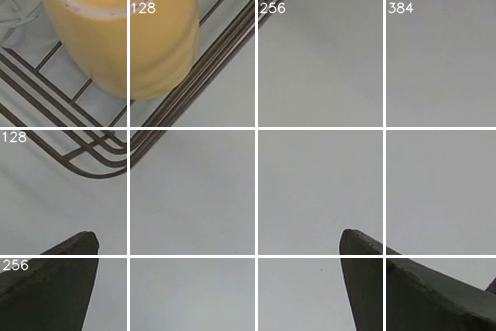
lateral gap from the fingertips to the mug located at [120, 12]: left by 4.1 centimeters
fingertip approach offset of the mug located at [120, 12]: 9.4 centimeters
